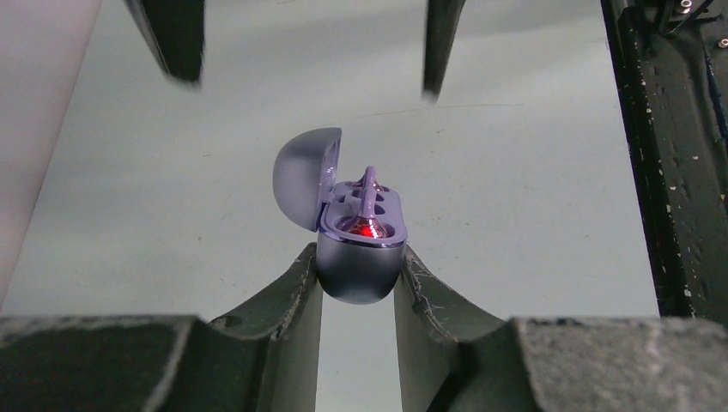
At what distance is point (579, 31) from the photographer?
41.3cm

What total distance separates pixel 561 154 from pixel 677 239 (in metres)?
0.125

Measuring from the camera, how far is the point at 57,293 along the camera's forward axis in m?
0.428

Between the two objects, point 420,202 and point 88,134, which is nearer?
point 420,202

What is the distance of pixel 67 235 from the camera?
0.452 meters

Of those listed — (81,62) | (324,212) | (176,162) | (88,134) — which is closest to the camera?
(324,212)

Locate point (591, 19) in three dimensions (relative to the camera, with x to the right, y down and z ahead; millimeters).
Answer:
(255, -213, 415)

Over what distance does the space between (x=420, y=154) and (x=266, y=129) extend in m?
0.189

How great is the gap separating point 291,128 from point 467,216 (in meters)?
0.228

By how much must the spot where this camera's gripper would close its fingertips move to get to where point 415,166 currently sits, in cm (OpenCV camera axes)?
(5.4, -6.1, 24.8)

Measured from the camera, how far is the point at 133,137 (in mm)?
481

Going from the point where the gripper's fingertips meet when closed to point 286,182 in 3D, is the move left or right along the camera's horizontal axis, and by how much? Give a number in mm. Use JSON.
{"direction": "left", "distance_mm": 22}

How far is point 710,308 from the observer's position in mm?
307

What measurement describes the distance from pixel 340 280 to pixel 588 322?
0.075 m

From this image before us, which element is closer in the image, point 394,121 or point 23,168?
point 394,121

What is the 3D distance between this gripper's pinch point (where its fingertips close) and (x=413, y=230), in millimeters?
232

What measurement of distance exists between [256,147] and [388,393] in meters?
0.426

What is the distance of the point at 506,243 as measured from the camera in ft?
1.169

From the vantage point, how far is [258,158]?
43.6 cm

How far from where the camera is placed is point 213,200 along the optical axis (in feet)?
1.410

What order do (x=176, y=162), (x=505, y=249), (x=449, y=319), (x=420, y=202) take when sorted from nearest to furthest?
(x=449, y=319) < (x=505, y=249) < (x=420, y=202) < (x=176, y=162)

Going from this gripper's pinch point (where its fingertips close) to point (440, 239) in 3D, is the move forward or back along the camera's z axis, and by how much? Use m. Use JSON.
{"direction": "forward", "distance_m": 0.219}

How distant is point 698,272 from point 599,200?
0.316ft

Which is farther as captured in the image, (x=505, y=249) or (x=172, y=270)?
(x=172, y=270)

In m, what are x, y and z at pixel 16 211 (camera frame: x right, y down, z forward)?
(-0.440, 0.006, 0.461)

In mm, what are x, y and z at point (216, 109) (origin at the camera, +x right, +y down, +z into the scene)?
(-192, -124, 470)

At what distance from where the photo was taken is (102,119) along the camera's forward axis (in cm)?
50.1
